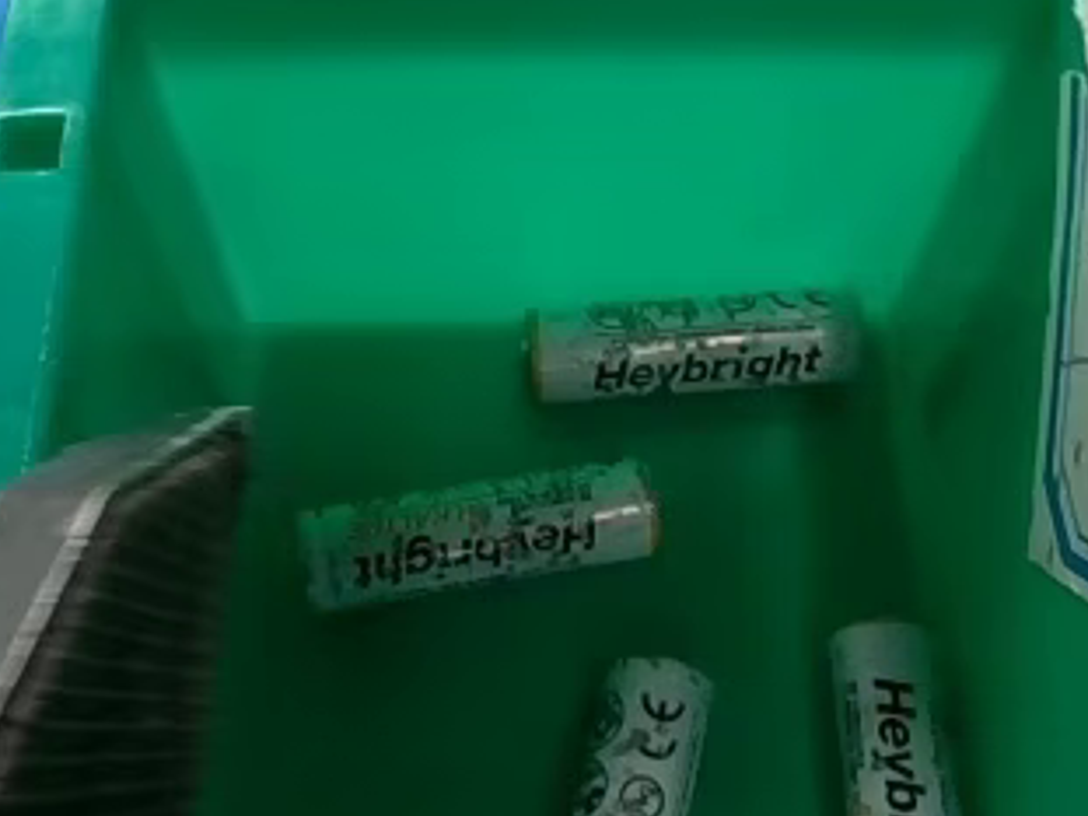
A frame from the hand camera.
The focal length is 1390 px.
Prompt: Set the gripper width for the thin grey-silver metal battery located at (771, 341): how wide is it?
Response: 0.014 m

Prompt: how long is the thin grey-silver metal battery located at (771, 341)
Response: 0.049 m

